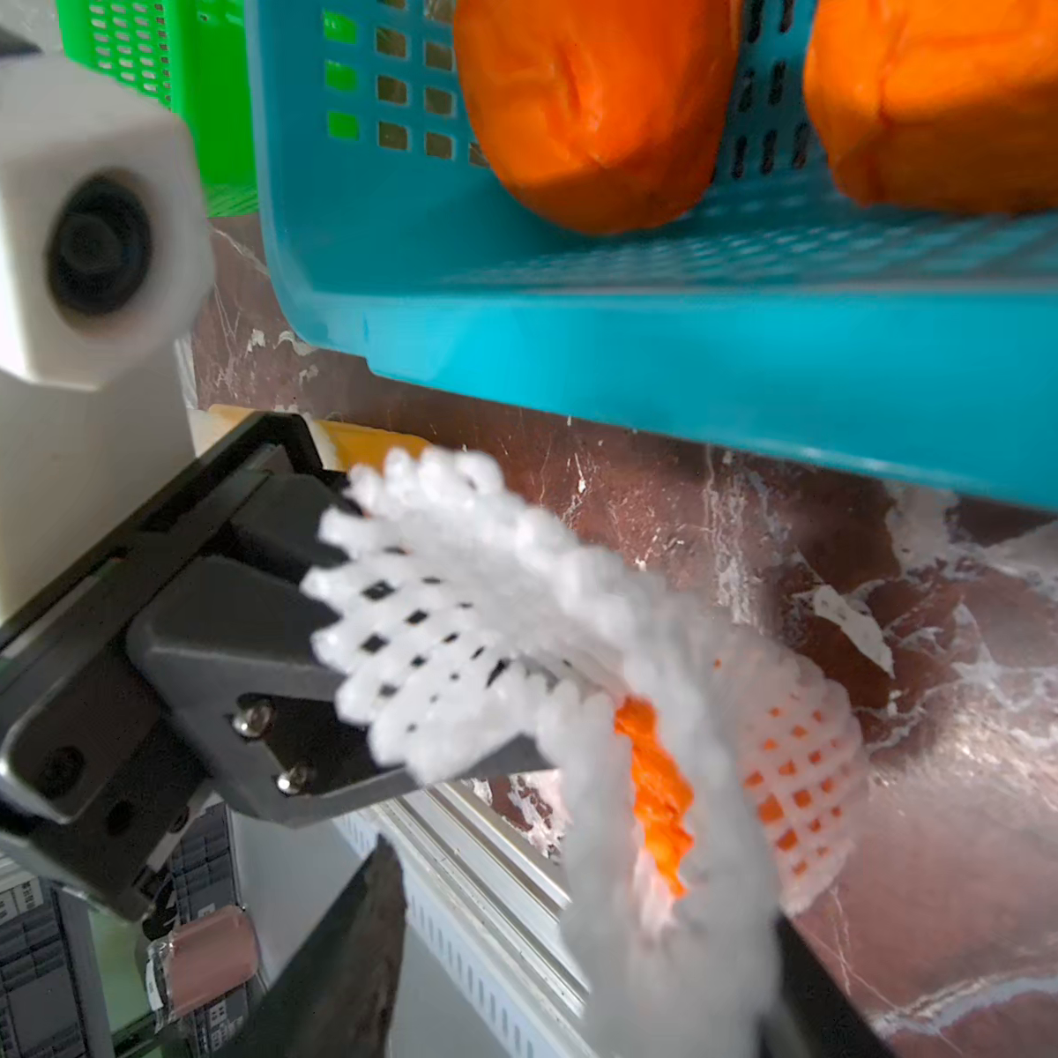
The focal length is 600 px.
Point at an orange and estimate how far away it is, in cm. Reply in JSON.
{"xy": [593, 82], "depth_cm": 13.0}
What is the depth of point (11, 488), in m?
0.101
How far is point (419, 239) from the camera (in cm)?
17.6
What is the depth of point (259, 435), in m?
0.156
